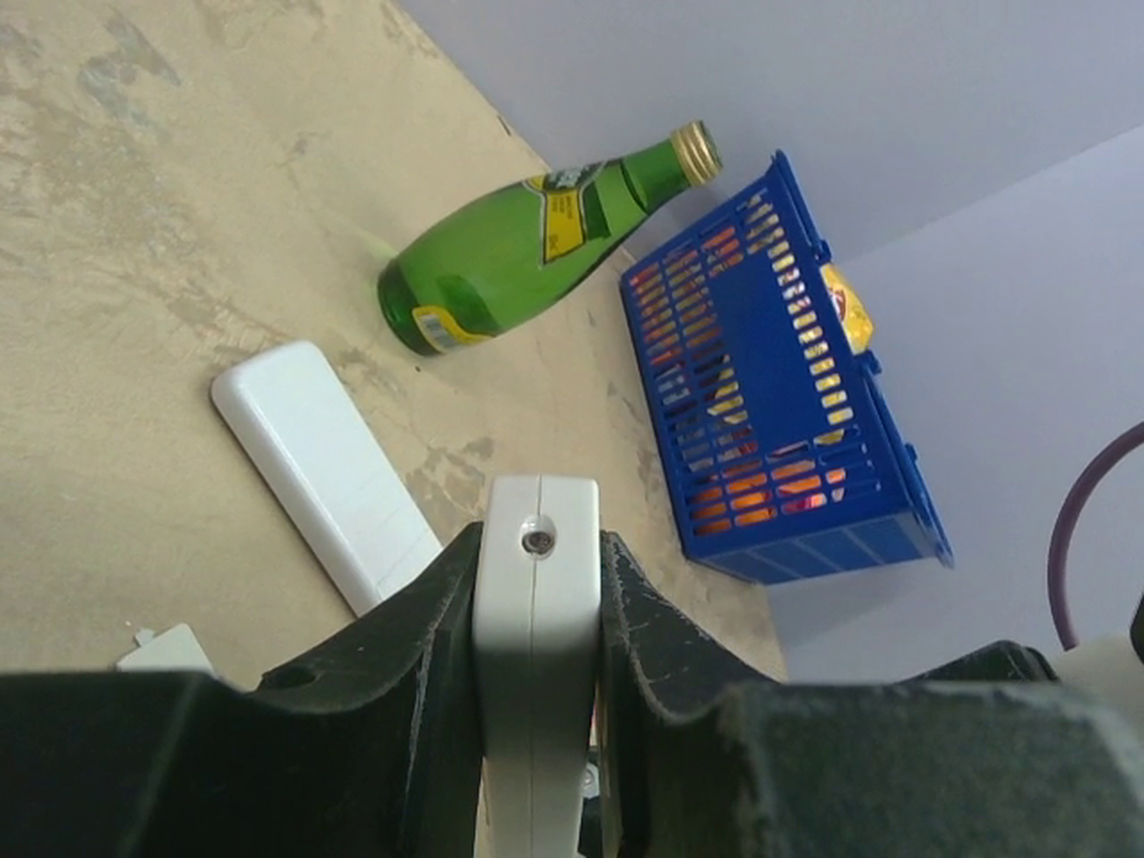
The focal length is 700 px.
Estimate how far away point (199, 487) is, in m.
0.242
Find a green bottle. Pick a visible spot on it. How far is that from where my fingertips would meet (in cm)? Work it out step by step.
Where the fingertips would meet: pixel (544, 549), depth: about 14.8 cm
Green bottle: pixel (522, 245), depth: about 33.7 cm
Ahead = object depth - fingertip depth = 33.7 - 14.8 = 18.9 cm
Right of the fingertips: about -2.1 cm
Down from the fingertips: about -11.6 cm
Distance = sqrt(ahead^2 + right^2 + down^2) = sqrt(18.9^2 + (-2.1)^2 + (-11.6)^2) = 22.3 cm
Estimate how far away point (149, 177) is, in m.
0.271
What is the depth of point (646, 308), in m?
0.735
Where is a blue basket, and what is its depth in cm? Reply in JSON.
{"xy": [789, 463], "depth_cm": 59.9}
